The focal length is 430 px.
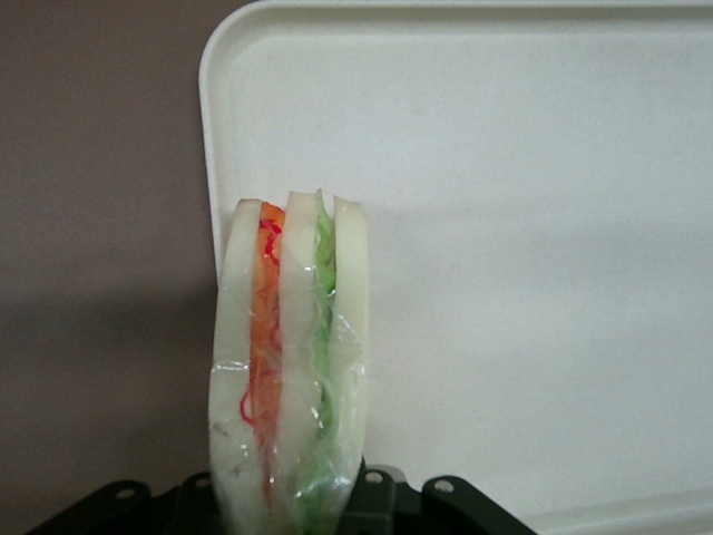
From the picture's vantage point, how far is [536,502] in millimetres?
215

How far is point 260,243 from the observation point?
12.5cm

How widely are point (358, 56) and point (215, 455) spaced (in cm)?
17.3

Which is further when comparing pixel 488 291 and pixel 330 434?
pixel 488 291

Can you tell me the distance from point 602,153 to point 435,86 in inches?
3.56

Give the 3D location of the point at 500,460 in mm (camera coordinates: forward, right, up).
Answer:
(212, 70, -93)

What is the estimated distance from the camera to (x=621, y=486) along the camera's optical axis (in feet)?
0.726

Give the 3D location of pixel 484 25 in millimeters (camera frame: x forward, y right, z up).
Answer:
(203, 59, 117)

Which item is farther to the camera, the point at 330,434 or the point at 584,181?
the point at 584,181

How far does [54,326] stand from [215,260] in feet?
0.243

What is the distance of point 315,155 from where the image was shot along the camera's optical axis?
0.639 feet

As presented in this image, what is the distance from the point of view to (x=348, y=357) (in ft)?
0.369

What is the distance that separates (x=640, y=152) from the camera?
216 millimetres

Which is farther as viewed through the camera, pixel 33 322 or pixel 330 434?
pixel 33 322

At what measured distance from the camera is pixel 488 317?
0.208 metres

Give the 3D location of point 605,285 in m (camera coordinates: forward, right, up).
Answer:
(0.216, 0.124, -0.006)

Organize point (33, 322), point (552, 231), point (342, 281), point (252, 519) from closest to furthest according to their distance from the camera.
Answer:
point (252, 519) < point (342, 281) < point (33, 322) < point (552, 231)

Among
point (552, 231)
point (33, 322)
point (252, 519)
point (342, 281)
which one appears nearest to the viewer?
point (252, 519)

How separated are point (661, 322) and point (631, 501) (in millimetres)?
93

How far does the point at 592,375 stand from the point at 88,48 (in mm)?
277

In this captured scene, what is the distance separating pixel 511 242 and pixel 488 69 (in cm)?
8.3

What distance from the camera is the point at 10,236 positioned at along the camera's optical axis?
0.181 m

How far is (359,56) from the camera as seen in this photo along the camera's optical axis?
0.196m
